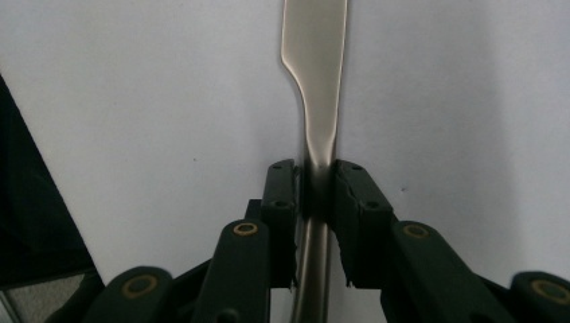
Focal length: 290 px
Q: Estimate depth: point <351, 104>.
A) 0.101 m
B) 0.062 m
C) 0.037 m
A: A)
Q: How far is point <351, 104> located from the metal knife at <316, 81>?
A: 0.015 m
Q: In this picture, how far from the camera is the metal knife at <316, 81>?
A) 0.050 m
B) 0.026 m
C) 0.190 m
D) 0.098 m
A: D)
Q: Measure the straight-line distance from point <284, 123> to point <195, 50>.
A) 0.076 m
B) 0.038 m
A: B)
